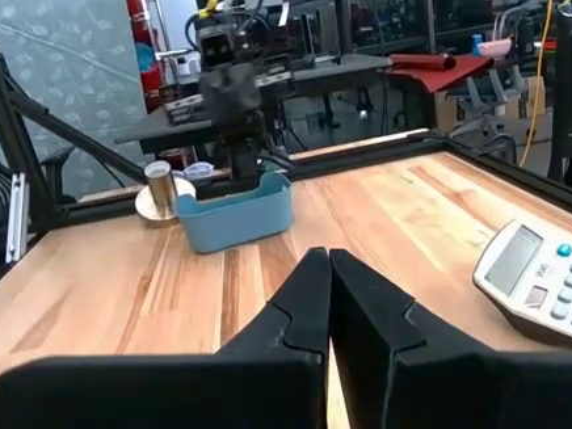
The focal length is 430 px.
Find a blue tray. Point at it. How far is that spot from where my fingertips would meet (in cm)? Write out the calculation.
Where the fingertips would meet: pixel (335, 265), depth ≈ 10.9 cm
Blue tray: pixel (224, 223), depth ≈ 53.5 cm
Forward = object depth - fingertip depth = 53.5 - 10.9 = 42.6 cm
Right of the fingertips ≈ -9.7 cm
Down from the fingertips ≈ 2.0 cm
Straight-line distance = √(forward² + right² + down²) = √(42.6² + (-9.7)² + 2.0²) = 43.7 cm
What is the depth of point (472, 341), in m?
0.062
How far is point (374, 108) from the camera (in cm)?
362.9
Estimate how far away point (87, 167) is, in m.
2.225
